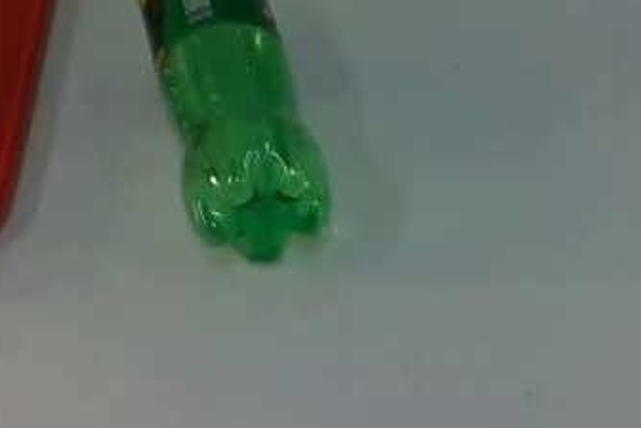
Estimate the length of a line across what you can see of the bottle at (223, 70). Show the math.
True size ≈ 5.6 cm
Endpoints: (162, 86), (284, 56)
Size in the image = √((284 - 162)² + (86 - 56)²) = 126 px
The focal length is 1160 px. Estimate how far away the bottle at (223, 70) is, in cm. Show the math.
Depth = focal length × true size / size in the image = 1160 × 5.6 / 126 = 51.6 cm
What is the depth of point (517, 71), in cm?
58.2
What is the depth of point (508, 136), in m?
0.552
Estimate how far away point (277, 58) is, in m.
0.523
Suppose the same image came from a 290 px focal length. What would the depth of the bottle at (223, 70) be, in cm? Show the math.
Depth = focal length × true size / size in the image = 290 × 5.6 / 126 = 12.9 cm
